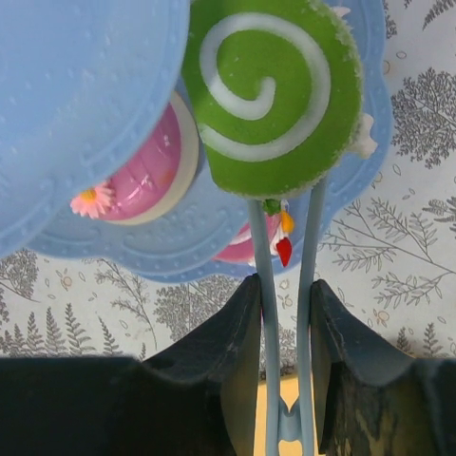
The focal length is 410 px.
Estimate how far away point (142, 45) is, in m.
0.09
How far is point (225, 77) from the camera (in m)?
0.10
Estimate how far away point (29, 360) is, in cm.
3.3
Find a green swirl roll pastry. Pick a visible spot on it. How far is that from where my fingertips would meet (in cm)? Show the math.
Where the fingertips would meet: pixel (286, 283), depth: about 14.9 cm
Green swirl roll pastry: pixel (272, 75), depth: about 10.3 cm
Ahead = object depth - fingertip depth = 10.3 - 14.9 = -4.6 cm
Right of the fingertips: about -0.3 cm
Down from the fingertips: about -5.8 cm
Distance = sqrt(ahead^2 + right^2 + down^2) = sqrt((-4.6)^2 + (-0.3)^2 + (-5.8)^2) = 7.4 cm
